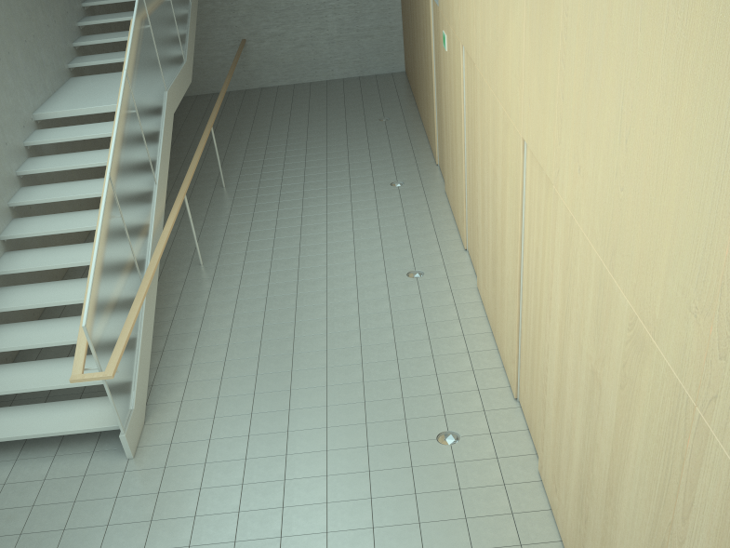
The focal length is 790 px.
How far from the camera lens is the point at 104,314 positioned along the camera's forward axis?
6.34m

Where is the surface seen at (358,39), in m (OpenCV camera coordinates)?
(-0.11, -4.27, 17.28)

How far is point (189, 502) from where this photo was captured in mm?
5682

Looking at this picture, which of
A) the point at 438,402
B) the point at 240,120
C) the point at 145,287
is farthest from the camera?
the point at 240,120

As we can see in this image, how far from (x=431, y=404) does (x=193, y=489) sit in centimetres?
207

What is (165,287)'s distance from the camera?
9286mm

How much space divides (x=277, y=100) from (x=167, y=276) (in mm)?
7598

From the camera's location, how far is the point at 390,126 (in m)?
14.2

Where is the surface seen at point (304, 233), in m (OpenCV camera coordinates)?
(-0.74, -0.45, 10.29)

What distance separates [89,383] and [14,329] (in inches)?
46.6

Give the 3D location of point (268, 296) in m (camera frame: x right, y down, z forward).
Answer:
(-1.03, 0.25, 8.79)

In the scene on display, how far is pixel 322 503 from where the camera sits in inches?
217

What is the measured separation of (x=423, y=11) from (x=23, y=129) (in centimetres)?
565

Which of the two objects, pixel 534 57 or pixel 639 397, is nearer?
pixel 639 397

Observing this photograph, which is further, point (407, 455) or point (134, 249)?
point (134, 249)

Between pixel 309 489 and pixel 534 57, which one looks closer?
pixel 534 57

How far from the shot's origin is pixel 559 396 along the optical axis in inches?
190

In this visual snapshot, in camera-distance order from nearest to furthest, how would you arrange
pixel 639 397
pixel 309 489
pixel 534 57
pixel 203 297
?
pixel 639 397
pixel 534 57
pixel 309 489
pixel 203 297

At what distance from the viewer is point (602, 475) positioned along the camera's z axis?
3909 millimetres

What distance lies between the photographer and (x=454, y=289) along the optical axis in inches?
334

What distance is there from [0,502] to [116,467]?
0.90 m

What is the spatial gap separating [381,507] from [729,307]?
3456 mm

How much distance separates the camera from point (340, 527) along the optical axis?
526cm
